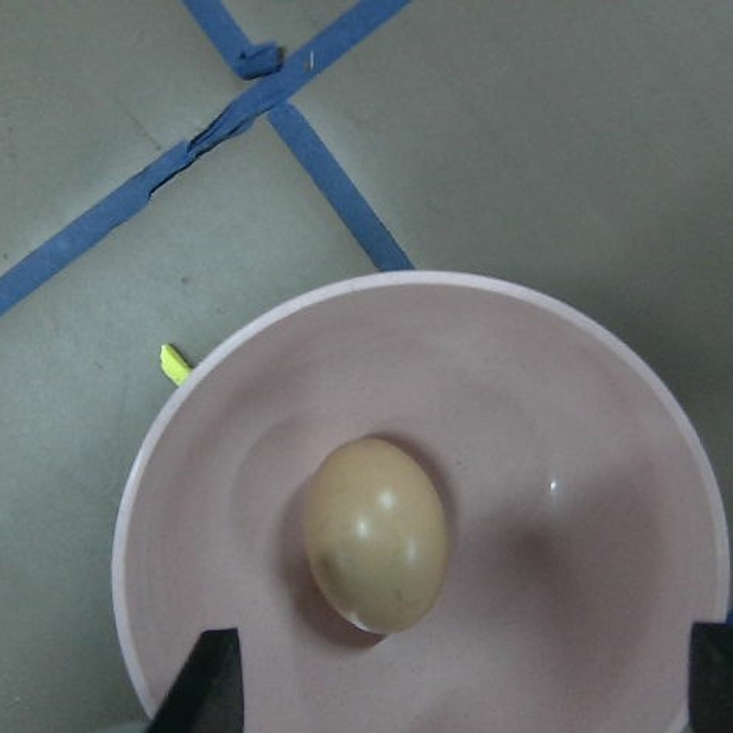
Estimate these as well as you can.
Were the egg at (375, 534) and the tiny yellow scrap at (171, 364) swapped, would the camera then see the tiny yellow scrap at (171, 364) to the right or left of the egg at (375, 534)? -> right
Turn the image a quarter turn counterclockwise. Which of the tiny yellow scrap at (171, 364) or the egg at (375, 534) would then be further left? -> the tiny yellow scrap
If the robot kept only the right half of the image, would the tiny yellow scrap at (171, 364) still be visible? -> no
